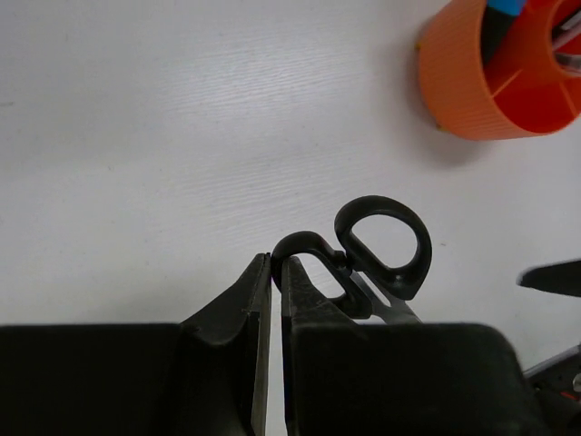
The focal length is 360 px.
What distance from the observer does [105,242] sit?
29.5 centimetres

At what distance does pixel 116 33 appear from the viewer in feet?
0.911

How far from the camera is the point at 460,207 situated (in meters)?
0.408

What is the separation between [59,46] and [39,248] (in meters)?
0.157

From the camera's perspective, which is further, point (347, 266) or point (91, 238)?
point (91, 238)

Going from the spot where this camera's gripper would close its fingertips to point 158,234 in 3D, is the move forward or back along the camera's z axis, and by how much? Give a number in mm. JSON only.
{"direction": "forward", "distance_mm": 158}

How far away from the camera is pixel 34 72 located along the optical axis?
10.40 inches

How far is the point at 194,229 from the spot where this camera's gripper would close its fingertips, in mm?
186

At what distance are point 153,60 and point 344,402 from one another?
32.1 cm

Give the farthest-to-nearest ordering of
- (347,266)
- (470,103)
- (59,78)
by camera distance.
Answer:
(470,103)
(59,78)
(347,266)

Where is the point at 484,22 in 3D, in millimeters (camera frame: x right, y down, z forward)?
(155, -162, 284)

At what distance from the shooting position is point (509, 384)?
0.030 m

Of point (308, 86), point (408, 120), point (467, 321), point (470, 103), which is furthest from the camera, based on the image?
point (467, 321)

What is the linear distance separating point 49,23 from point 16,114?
0.073 metres

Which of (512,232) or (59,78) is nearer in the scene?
(59,78)

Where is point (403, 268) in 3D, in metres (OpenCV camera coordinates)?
(0.045, 0.019, 0.145)

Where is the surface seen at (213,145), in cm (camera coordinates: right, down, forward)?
(-7.0, -6.8, 31.2)

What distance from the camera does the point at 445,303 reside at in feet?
1.374

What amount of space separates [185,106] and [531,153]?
1.336ft

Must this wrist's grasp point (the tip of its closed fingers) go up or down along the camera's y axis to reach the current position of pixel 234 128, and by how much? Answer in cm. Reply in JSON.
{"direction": "up", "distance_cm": 10.0}

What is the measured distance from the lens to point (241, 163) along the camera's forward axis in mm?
322

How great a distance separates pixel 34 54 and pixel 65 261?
159 millimetres

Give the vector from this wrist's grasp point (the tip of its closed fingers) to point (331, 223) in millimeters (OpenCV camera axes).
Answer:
(45, -15, 208)

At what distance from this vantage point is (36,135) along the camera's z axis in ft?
0.885

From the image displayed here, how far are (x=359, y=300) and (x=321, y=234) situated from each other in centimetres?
21.0

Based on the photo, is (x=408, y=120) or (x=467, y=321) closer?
(x=408, y=120)

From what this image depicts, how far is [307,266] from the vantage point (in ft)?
1.167
